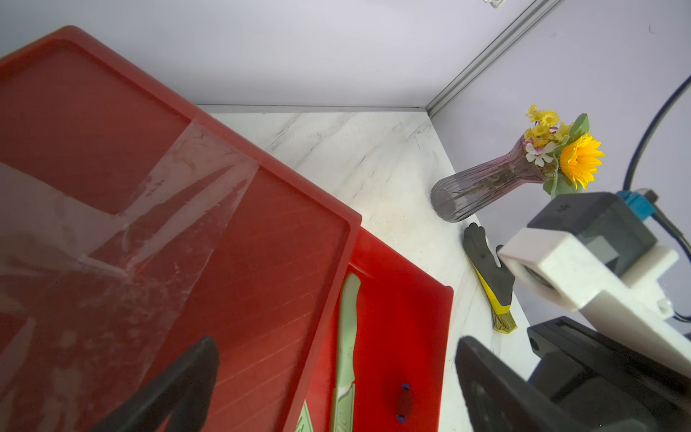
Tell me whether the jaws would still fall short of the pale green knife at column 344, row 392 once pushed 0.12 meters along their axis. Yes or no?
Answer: no
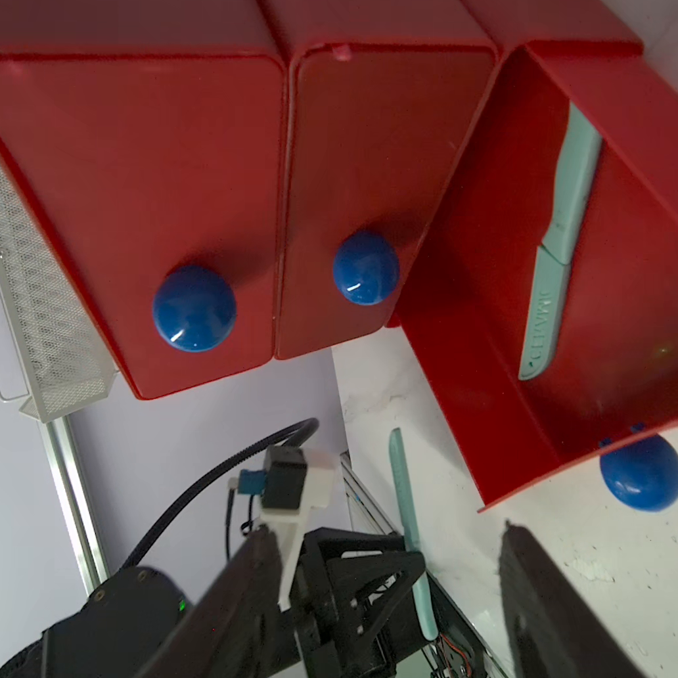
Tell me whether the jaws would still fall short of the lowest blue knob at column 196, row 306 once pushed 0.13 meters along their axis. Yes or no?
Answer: no
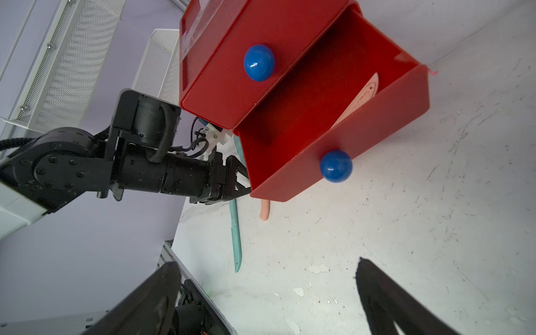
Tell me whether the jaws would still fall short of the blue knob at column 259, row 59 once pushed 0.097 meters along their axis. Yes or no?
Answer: yes
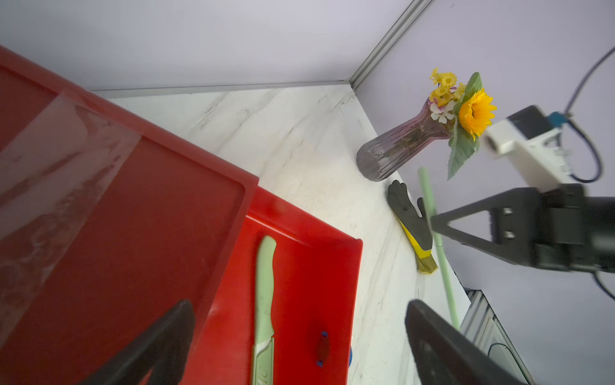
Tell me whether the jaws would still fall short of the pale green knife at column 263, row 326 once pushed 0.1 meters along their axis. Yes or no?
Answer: no
